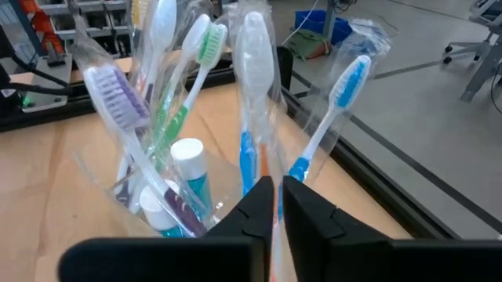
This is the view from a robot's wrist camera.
Query: Should the hand be moved left or right to match up with the blue-and-white wrapped brush at x=248, y=157?
(A) left
(B) right
Result: A
Query: How far ahead along the tool axis is the blue-and-white wrapped brush at x=248, y=157 from the TCP?
(A) 5 mm
(B) 24 mm
(C) 52 mm
(D) 11 mm
Result: C
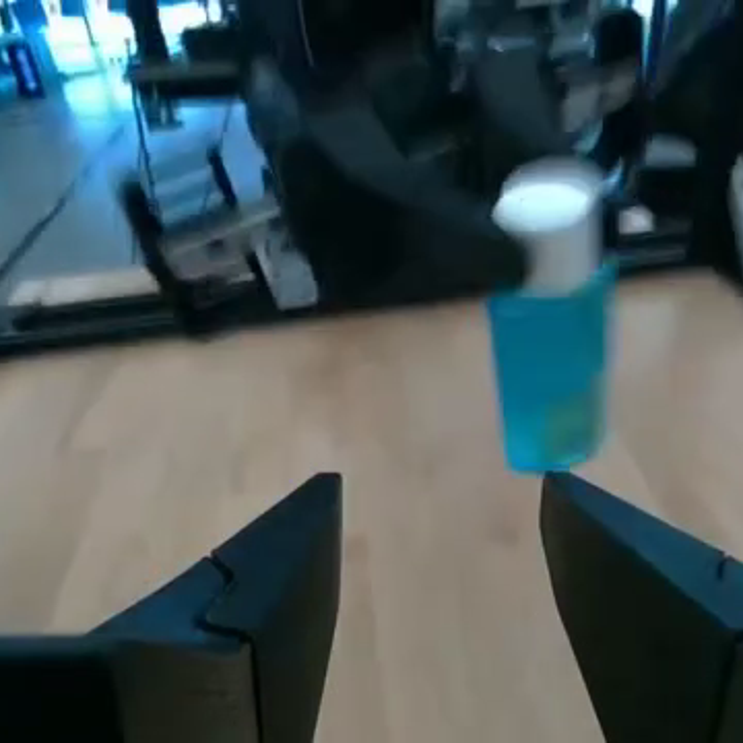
Query: Should the hand be moved left or right to match up with the tube at x=556, y=353?
(A) left
(B) right
Result: B
Query: How far ahead along the tool axis is the tube at x=556, y=353 from the TCP?
(A) 71 mm
(B) 128 mm
(C) 39 mm
Result: A
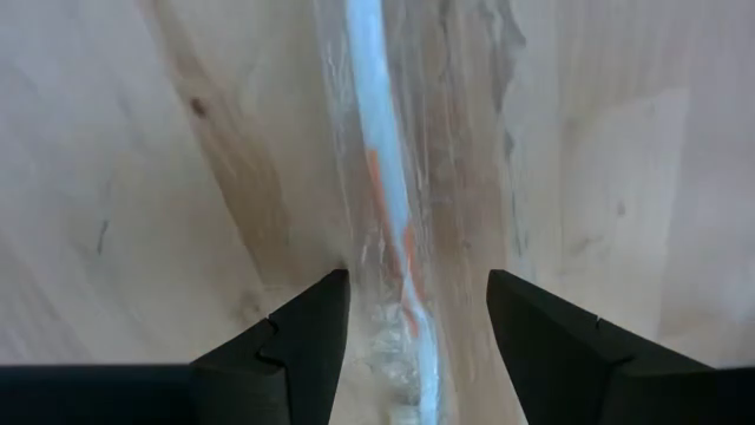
Query: Should the hand be moved left or right to match up with the wrapped toothbrush at x=380, y=177?
(A) left
(B) right
Result: A
